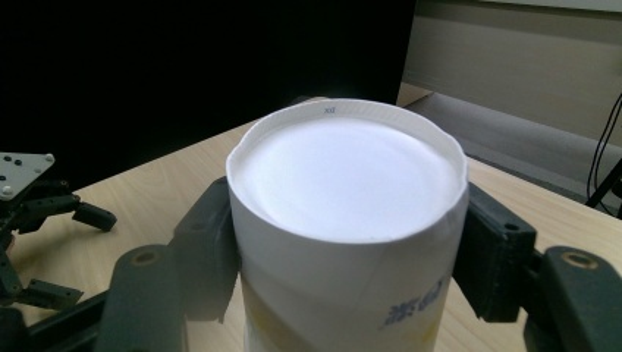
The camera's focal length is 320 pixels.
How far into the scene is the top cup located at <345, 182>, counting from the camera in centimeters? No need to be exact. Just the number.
7

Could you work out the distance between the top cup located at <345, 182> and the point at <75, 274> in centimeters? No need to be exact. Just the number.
37

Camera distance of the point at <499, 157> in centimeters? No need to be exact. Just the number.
174

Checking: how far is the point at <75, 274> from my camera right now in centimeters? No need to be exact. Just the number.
32

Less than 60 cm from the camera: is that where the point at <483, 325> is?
Yes

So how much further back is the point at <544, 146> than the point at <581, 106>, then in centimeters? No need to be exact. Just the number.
28

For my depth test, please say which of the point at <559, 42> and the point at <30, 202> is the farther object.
point at <559, 42>

